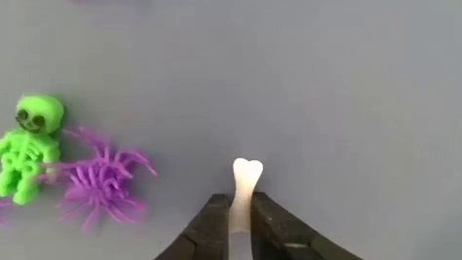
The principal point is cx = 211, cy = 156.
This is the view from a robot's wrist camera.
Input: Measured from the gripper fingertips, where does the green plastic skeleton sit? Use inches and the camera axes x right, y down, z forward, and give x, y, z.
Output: (-2.6, -0.8, -0.6)
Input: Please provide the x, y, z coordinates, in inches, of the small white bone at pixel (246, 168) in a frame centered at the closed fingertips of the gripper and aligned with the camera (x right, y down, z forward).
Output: (0.0, -0.6, -0.2)
